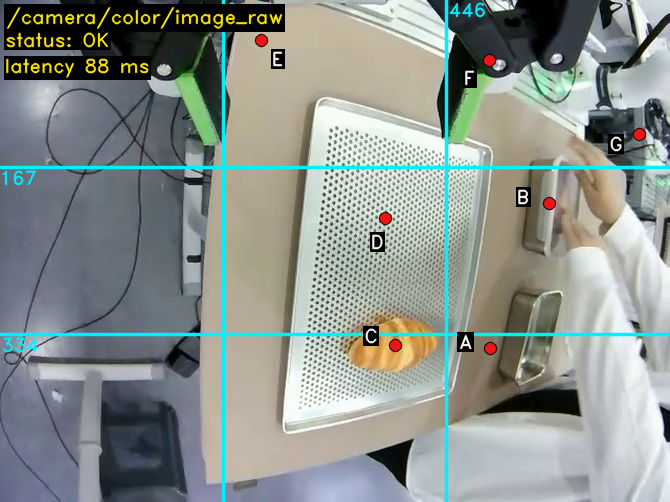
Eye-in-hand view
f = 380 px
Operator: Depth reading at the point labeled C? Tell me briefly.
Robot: About 46.1cm from the camera.
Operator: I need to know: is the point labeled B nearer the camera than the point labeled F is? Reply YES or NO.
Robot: NO
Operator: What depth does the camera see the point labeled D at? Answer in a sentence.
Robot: That's 47.5cm.
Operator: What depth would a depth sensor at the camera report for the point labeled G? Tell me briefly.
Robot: About 149.3cm.
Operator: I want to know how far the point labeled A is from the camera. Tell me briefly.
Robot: Around 64.3cm.
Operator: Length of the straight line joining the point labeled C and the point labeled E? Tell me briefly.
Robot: 39.2cm or so.
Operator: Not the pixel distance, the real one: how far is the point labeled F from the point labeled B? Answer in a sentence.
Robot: That's roughly 59.7cm.
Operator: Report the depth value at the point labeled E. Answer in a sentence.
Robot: It's 36.2cm away.
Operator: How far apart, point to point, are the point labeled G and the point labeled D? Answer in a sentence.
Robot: It's about 196.3cm.
